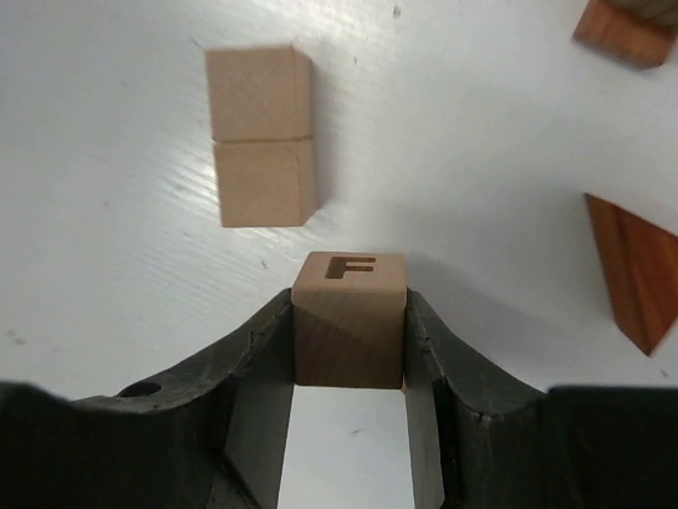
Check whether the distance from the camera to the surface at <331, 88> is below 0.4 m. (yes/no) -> yes
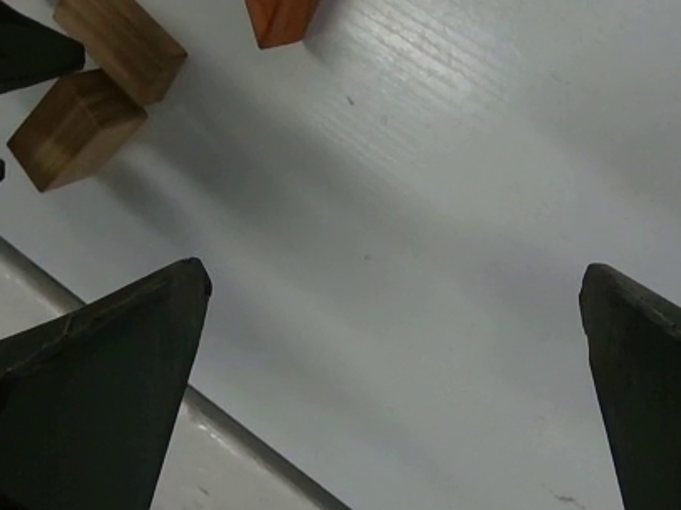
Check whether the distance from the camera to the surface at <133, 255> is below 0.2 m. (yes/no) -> no
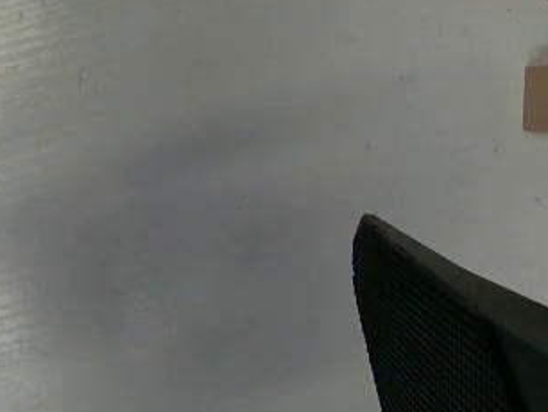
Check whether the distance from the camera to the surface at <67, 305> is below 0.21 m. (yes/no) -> no
